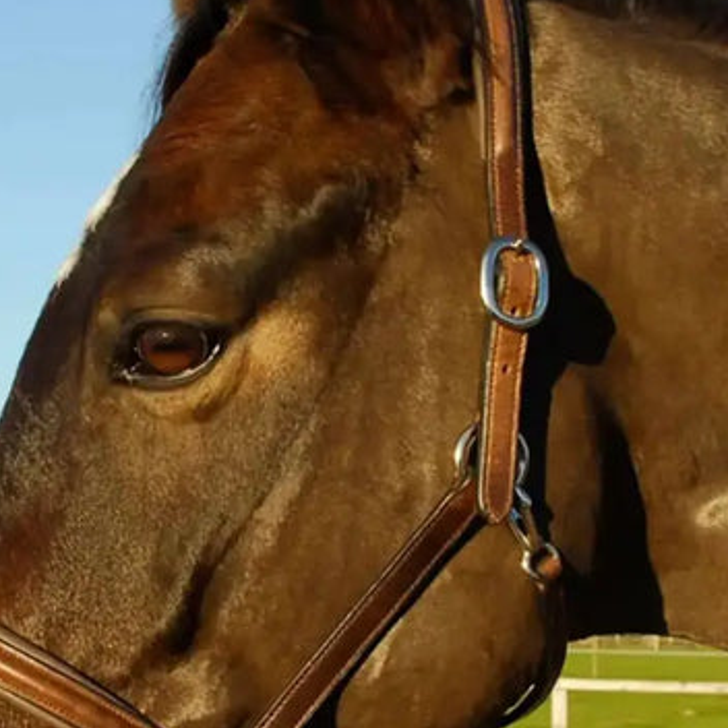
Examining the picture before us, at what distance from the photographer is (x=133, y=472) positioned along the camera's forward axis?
181 cm

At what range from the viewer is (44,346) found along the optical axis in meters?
1.89

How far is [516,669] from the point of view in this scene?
6.18ft

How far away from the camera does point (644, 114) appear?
79.4 inches

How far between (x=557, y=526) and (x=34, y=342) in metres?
0.68

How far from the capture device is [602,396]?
1951 mm

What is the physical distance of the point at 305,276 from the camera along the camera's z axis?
6.17 ft

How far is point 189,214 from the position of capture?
1876 millimetres

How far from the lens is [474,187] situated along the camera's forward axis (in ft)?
6.38

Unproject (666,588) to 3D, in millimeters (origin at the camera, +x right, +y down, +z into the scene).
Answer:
(394, 293, 2052)

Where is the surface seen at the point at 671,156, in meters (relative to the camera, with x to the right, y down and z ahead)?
(0.38, -0.26, 2.00)

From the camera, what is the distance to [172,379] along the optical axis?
5.97 feet

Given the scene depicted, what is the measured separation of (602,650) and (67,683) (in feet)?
166

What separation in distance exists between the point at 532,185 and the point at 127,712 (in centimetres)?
80

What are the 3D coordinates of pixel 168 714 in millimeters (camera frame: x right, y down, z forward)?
(-229, 412, 1802)

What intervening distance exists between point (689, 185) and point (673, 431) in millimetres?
304

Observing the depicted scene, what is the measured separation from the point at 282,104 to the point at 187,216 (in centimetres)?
20

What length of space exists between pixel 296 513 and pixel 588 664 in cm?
3927
